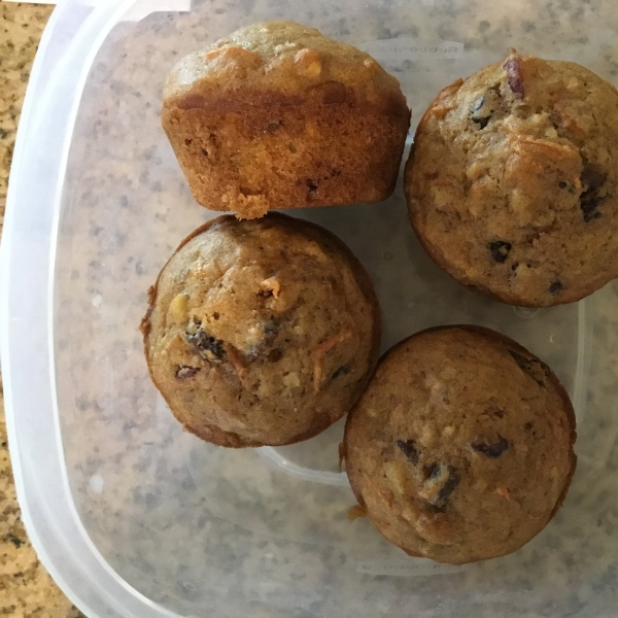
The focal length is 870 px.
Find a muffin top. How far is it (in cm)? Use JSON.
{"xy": [279, 72], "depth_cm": 24.2}
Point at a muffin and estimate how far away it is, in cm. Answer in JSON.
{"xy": [283, 121], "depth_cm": 24.7}
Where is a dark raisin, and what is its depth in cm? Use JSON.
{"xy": [591, 192], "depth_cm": 24.8}
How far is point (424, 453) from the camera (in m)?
0.26
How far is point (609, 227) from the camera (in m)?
0.25
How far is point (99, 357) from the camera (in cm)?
31.6
